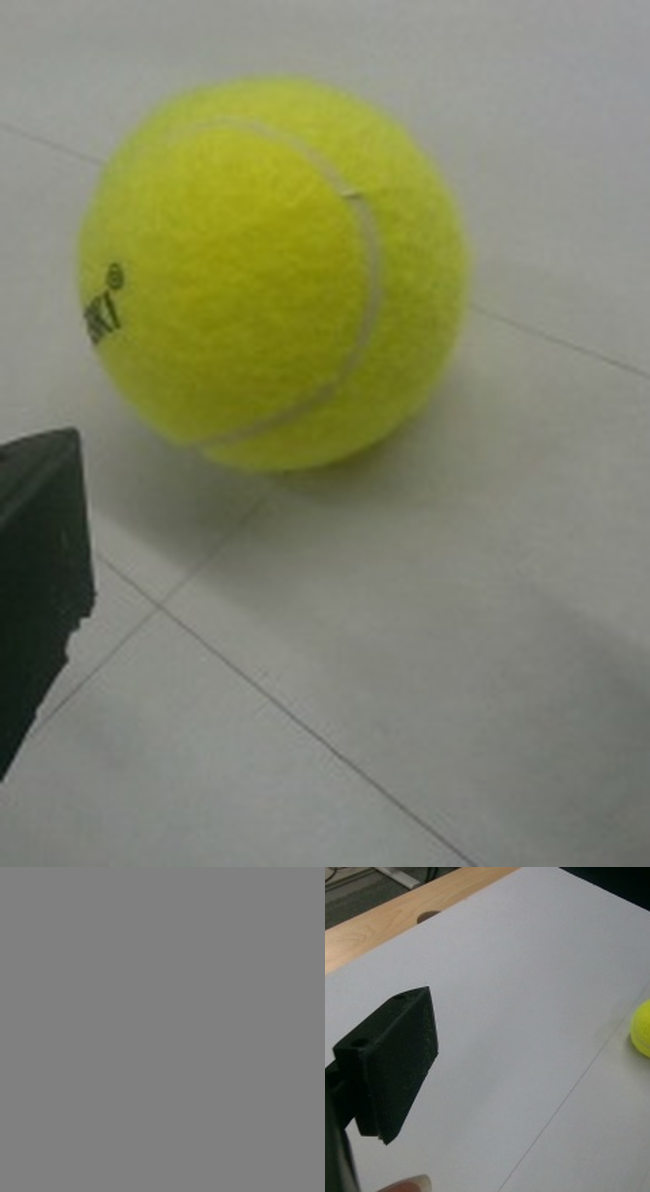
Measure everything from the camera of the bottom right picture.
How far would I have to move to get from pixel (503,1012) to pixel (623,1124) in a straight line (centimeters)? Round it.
roughly 17 cm
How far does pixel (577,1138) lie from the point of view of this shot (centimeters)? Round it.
roughly 25 cm
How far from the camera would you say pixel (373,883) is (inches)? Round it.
roughly 68 in
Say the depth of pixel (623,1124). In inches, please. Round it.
roughly 10 in
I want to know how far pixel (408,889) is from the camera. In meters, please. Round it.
roughly 1.68 m
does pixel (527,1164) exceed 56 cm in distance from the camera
no
